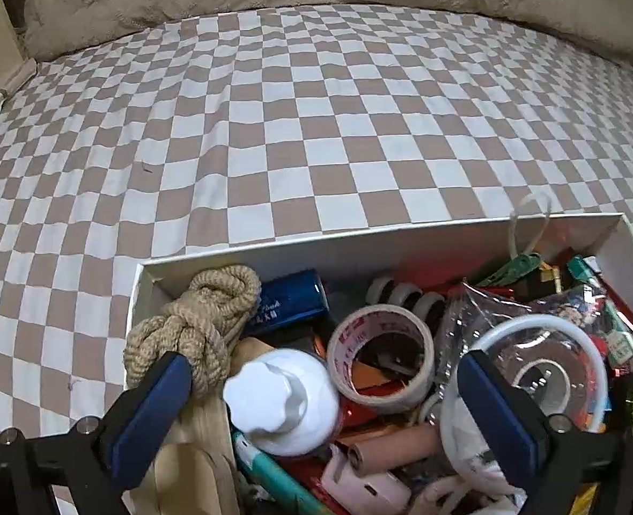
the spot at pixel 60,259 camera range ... 25.7 cm.
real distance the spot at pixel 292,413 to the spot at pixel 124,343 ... 18.6 cm.
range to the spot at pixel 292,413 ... 11.3 cm.
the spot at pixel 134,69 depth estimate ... 42.0 cm.
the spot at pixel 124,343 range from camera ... 22.8 cm.
